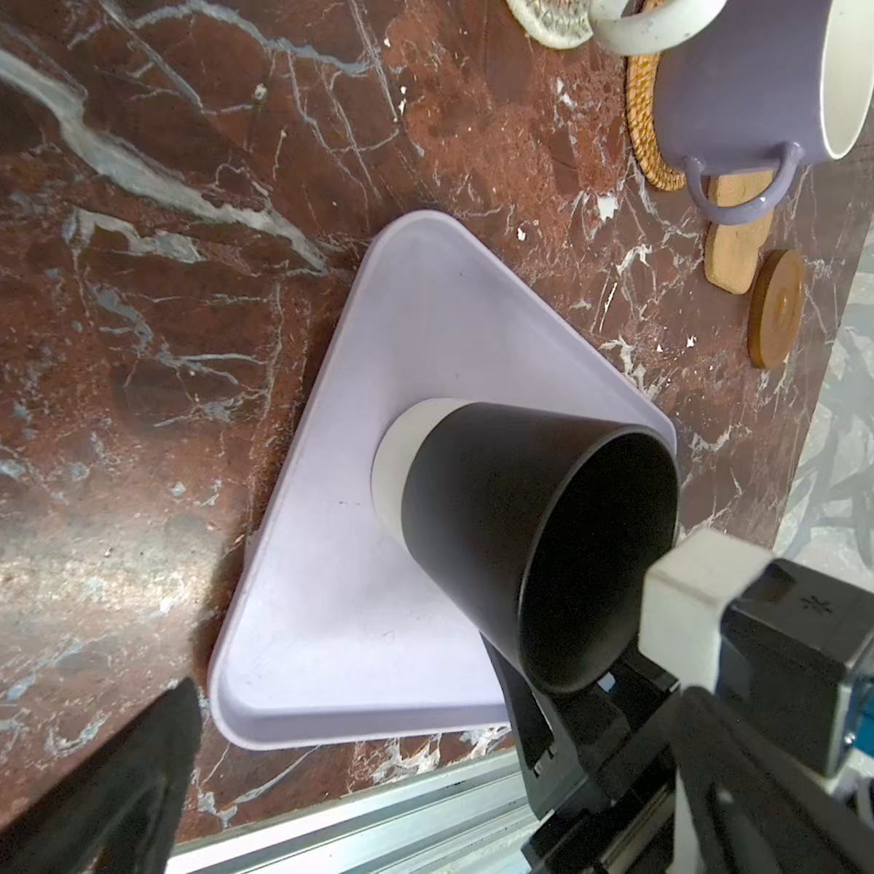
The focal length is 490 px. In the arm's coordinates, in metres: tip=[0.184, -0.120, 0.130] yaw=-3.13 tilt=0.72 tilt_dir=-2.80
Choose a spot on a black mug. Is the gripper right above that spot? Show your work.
Black mug: pixel (526, 502)
Where the gripper would land: (220, 513)
Gap right in the image ≈ 0.061 m
Gap up in the image ≈ 0.017 m
Image right, in the arm's axes = (cos(yaw), sin(yaw)) = (cos(-3.13), sin(-3.13)) = (-1.000, -0.012)
Image up, in the arm's axes = (-sin(yaw), cos(yaw)) = (0.012, -1.000)
Move = gap right × image right + gap up × image up = 0.061 × (-1.000, -0.012) + 0.017 × (0.012, -1.000) = (-0.061, -0.018) m
Goal = tip + move = (0.184, -0.120) + (-0.061, -0.018) = (0.123, -0.138) m
Distance to move = √((-0.061)² + (-0.018)²) = 0.064 m
Lined up (within 0.02 m)? 0.064 ≥ 0.02, so no
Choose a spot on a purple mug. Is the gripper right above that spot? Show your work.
Purple mug: pixel (765, 89)
Where the gripper would land: (220, 513)
Gap right in the image ≈ 0.259 m
Gap up in the image ≈ 0.171 m
Image right, in the arm's axes = (cos(yaw), sin(yaw)) = (cos(-3.13), sin(-3.13)) = (-1.000, -0.012)
Image up, in the arm's axes = (-sin(yaw), cos(yaw)) = (0.012, -1.000)
Move = gap right × image right + gap up × image up = 0.259 × (-1.000, -0.012) + 0.171 × (0.012, -1.000) = (-0.257, -0.174) m
Goal = tip + move = (0.184, -0.120) + (-0.257, -0.174) = (-0.073, -0.294) m
Distance to move = √((-0.257)² + (-0.174)²) = 0.310 m
Lined up (within 0.02 m)? 0.310 ≥ 0.02, so no
